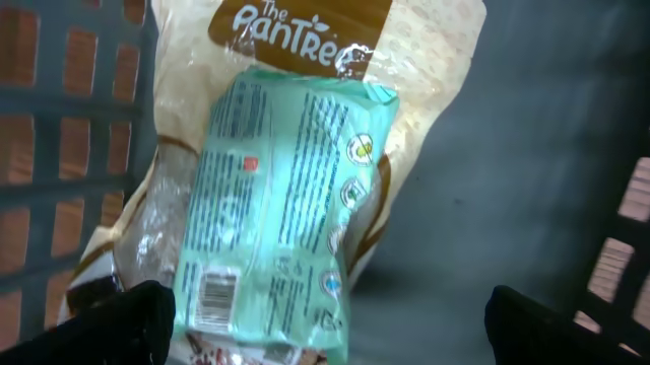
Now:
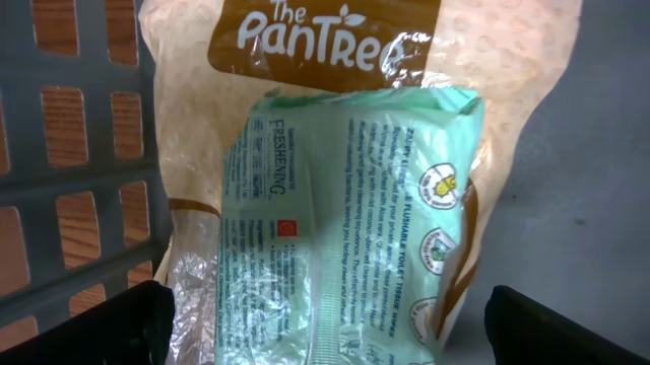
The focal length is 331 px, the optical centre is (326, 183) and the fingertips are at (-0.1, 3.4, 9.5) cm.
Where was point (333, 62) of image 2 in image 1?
[302, 54]
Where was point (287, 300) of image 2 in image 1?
[242, 219]
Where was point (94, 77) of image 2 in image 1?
[108, 28]
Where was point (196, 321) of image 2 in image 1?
[162, 237]
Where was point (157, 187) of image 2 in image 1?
[142, 129]
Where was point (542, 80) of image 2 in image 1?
[444, 96]
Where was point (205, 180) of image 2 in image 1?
[189, 125]
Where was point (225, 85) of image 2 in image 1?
[218, 55]
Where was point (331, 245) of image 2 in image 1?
[280, 181]
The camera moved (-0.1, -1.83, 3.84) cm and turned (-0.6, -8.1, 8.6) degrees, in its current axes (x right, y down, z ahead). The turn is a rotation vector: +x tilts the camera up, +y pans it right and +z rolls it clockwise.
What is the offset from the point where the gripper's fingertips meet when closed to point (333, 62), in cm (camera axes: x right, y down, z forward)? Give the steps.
In image 1: (302, 54)
Lens distortion: small
With the camera's turn undone = (302, 54) rotated by (0.6, 8.1, -8.6) degrees = (329, 52)
Parallax in y = 52 − 62 = -10 px
Pixels from centre = 52 − 183 = -131 px
Depth = (focal length × move down − pixels from centre × move ahead) / parallax = (331 × (-1.83) − (-131) × 3.84) / (-10) = (-605.73 − (-503.04)) / (-10) = -102.69 / (-10) = 10.3 cm
Right of the camera = (x − centre x) × depth / focal length = (333 − 326) × 10.3 / 331 = 0.2 cm
Down from the camera = (y − centre y) × depth / focal length = (62 − 183) × 10.3 / 331 = -3.8 cm
Offset = (right, down, depth) − fingertips = (0.2, -3.8, 10.3) − (-0.1, 3.4, 9.5) = (0.3, -7.2, 0.8) cm
Between the fingers? no
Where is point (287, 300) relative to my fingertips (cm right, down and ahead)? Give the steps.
In image 1: (242, 219)
Lens distortion: small
With the camera's turn undone = (242, 219) rotated by (0.6, 8.1, -8.6) degrees = (296, 223)
Parallax in y = 223 − 300 = -77 px
Pixels from centre = 223 − 183 = 40 px
Depth = (focal length × move down − pixels from centre × move ahead) / parallax = (331 × (-1.83) − 40 × 3.84) / (-77) = (-605.73 − 153.6) / (-77) = -759.33 / (-77) = 9.9 cm
Right of the camera = (x − centre x) × depth / focal length = (287 − 326) × 9.9 / 331 = -1.2 cm
Down from the camera = (y − centre y) × depth / focal length = (300 − 183) × 9.9 / 331 = 3.5 cm
Offset = (right, down, depth) − fingertips = (-1.2, 3.5, 9.9) − (-0.1, 3.4, 9.5) = (-1.1, 0.1, 0.4) cm
Between the fingers? yes
